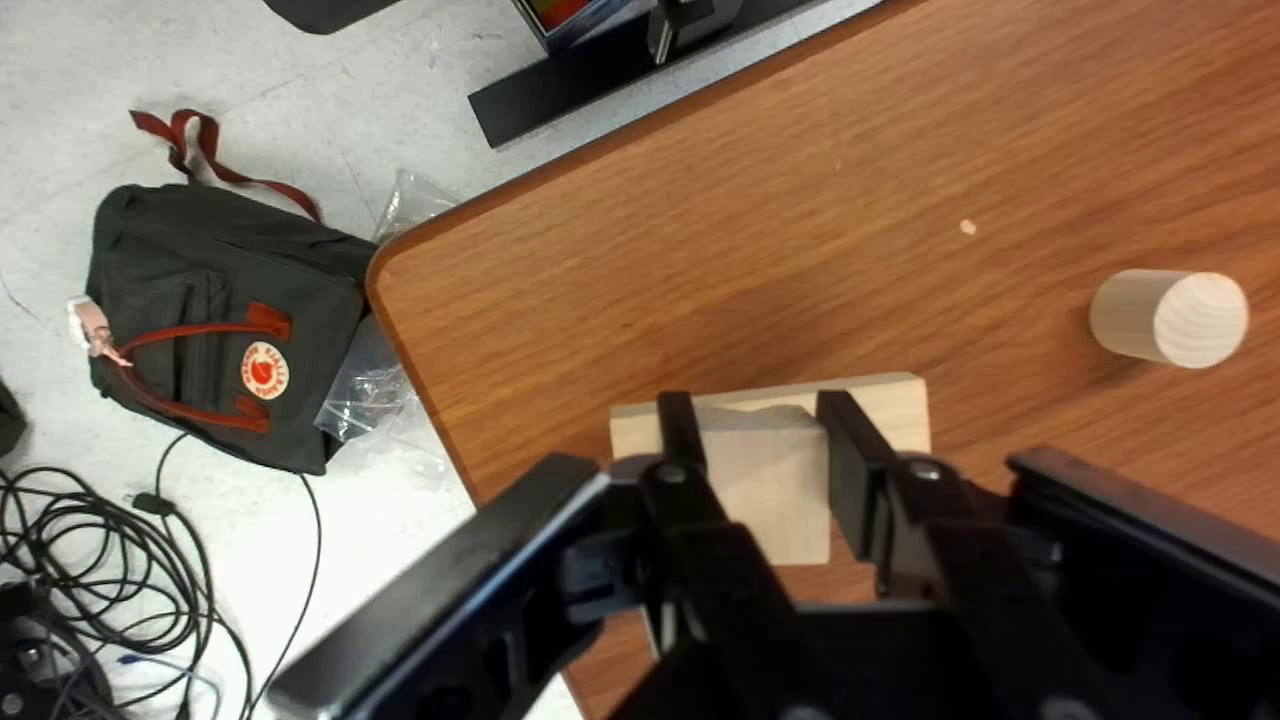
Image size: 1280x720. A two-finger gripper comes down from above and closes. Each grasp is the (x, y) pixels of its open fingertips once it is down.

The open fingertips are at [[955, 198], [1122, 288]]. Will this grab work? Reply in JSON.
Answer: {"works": false, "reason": "finger_hits_object"}

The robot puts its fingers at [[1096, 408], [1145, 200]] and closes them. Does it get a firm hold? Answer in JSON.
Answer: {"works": true}

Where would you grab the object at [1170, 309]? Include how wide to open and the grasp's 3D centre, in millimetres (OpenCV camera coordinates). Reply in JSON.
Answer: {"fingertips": [[1110, 381], [1151, 233]], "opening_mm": 51, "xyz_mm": [165, -18, 247]}

